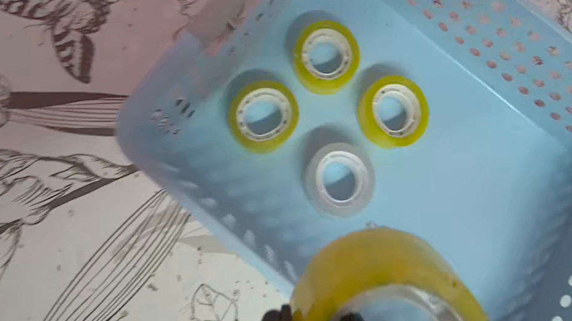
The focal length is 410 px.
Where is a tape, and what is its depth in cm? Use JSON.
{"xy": [393, 105], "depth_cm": 31.0}
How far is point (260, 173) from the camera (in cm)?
28.4
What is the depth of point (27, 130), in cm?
27.0
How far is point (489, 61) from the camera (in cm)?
30.2
